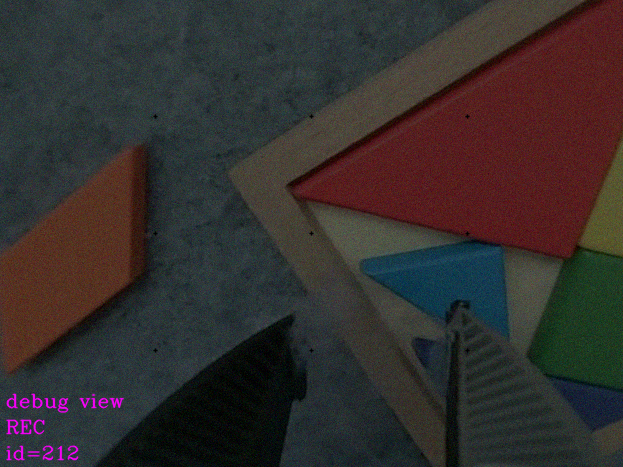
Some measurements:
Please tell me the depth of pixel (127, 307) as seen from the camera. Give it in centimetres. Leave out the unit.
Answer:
15.2
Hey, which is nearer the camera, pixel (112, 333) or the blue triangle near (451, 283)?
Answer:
blue triangle near (451, 283)
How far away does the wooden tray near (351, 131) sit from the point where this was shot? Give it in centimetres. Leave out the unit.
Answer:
12.2
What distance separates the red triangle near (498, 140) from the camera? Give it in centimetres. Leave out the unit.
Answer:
11.9
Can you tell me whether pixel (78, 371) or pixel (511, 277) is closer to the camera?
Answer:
pixel (511, 277)
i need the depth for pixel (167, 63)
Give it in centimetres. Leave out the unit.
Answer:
12.9
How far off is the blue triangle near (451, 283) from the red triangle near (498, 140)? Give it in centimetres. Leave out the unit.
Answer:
3.6
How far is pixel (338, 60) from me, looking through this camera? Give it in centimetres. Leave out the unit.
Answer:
12.6
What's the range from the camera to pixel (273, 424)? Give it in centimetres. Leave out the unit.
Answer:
10.7
